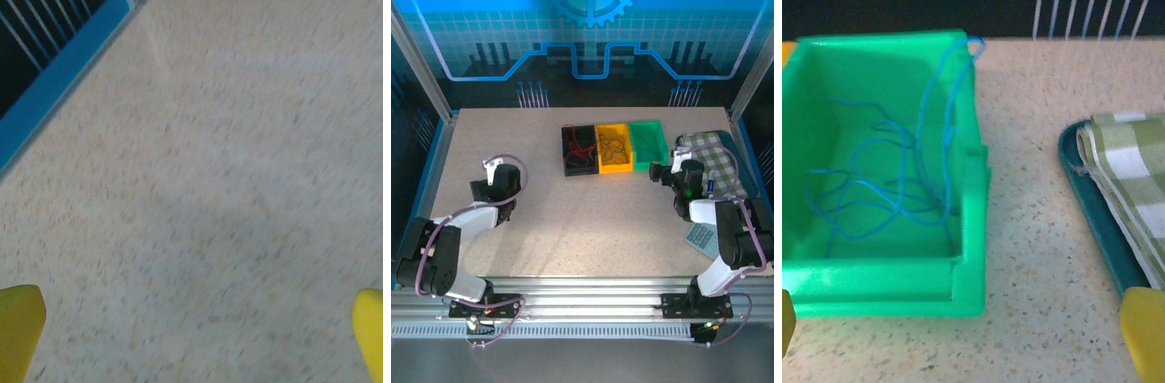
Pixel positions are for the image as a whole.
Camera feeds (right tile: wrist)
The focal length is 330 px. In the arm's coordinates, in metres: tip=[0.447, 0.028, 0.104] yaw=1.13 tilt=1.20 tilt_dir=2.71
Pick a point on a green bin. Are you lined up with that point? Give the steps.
Green bin: pixel (873, 282)
Spot straight below the gripper: (960, 381)
Offset right in the image ≈ -0.040 m
Offset up in the image ≈ 0.033 m
Image right, in the arm's axes = (cos(yaw), sin(yaw)) = (cos(1.13), sin(1.13)) = (0.427, 0.904)
Image up, in the arm's axes = (-sin(yaw), cos(yaw)) = (-0.904, 0.427)
Move = offset right · image right + offset up · image up = -0.040 · (0.427, 0.904) + 0.033 · (-0.904, 0.427) = (-0.047, -0.022) m
Goal = tip + move = (0.447, 0.028) + (-0.047, -0.022) = (0.400, 0.006) m
Distance to move = √((-0.047)² + (-0.022)²) = 0.052 m
Lined up (within 0.02 m)? 0.052 ≥ 0.02, so no
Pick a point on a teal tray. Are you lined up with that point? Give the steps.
Teal tray: pixel (1101, 206)
Spot straight below the gripper: (960, 381)
Offset right in the image ≈ 0.094 m
Offset up in the image ≈ 0.099 m
Image right, in the arm's axes = (cos(yaw), sin(yaw)) = (cos(1.13), sin(1.13)) = (0.427, 0.904)
Image up, in the arm's axes = (-sin(yaw), cos(yaw)) = (-0.904, 0.427)
Move = offset right · image right + offset up · image up = 0.094 · (0.427, 0.904) + 0.099 · (-0.904, 0.427) = (-0.049, 0.127) m
Goal = tip + move = (0.447, 0.028) + (-0.049, 0.127) = (0.398, 0.155) m
Distance to move = √((-0.049)² + 0.127²) = 0.136 m
Lined up (within 0.02 m)? 0.136 ≥ 0.02, so no
